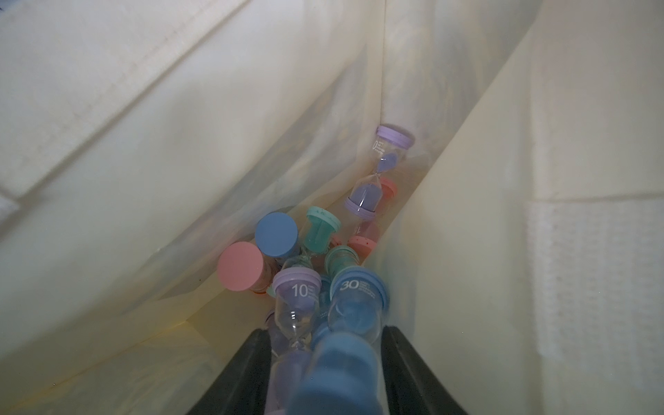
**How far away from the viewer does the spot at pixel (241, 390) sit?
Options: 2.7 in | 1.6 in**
2.7 in

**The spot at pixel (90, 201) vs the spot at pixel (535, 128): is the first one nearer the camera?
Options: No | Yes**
No

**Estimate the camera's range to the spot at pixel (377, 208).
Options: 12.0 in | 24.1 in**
12.0 in

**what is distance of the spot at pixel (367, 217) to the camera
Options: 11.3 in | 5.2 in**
11.3 in

